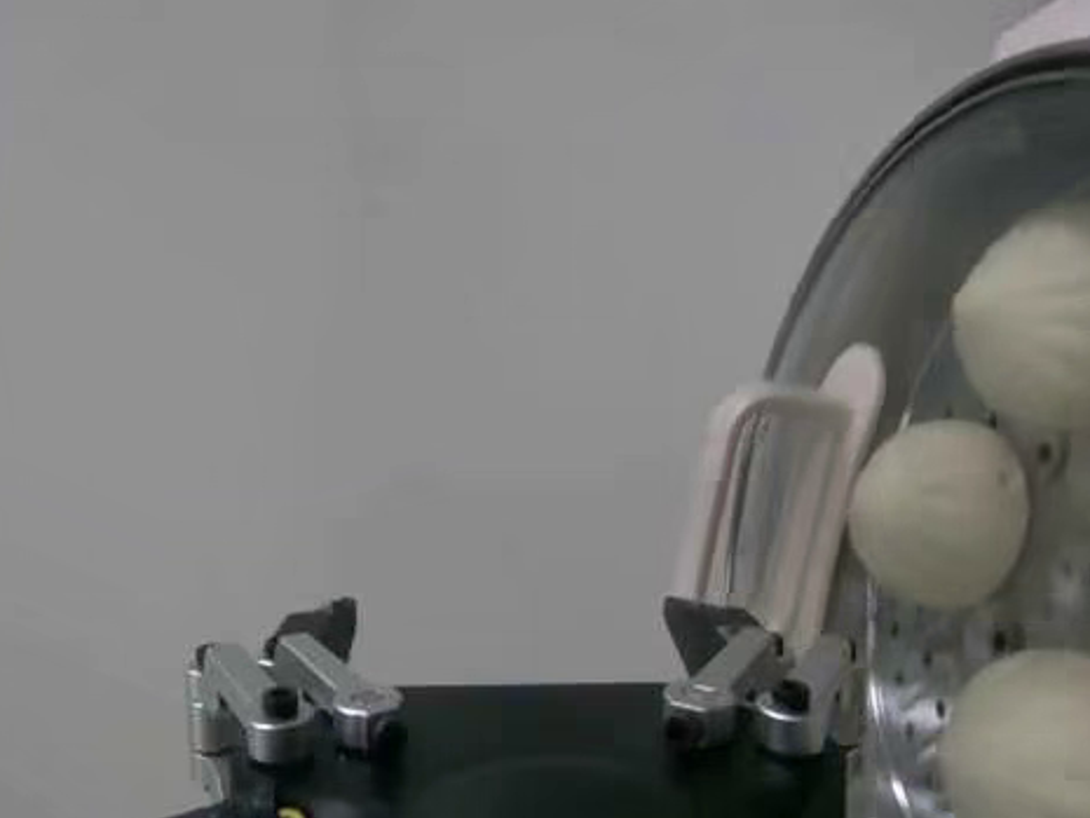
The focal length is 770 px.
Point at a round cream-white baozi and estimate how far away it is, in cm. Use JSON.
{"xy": [941, 509], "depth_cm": 29.2}
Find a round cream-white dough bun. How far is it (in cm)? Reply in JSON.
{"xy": [1086, 294], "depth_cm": 23.2}
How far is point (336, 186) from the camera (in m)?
0.555
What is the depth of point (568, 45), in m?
0.545
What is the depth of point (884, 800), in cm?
33.2
